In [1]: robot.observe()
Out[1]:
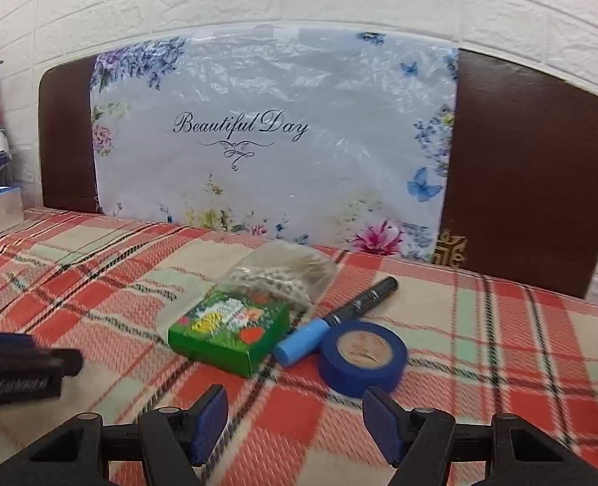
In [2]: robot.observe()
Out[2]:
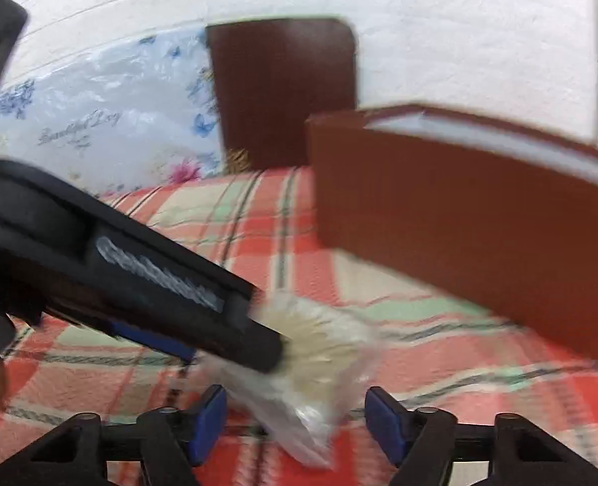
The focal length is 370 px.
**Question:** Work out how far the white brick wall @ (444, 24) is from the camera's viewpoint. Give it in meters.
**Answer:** 0.472 m.

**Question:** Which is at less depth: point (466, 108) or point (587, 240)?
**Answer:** Point (587, 240).

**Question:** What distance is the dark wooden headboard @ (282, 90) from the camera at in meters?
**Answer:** 0.498 m.

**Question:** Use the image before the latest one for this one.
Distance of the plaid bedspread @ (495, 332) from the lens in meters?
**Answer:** 0.260 m.

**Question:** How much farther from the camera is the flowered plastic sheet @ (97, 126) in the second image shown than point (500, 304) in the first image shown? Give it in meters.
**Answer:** 0.208 m.

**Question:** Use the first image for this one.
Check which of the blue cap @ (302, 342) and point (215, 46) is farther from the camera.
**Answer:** Point (215, 46).

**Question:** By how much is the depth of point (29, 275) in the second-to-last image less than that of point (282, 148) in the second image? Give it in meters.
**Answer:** 0.226 m.

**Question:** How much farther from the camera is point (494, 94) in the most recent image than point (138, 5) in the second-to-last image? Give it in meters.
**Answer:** 0.118 m.

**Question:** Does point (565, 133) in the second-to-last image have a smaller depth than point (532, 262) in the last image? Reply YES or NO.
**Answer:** NO.

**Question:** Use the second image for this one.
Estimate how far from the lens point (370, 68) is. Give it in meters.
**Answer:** 0.505 m.

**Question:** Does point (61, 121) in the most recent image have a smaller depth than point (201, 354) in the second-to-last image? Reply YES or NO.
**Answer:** NO.

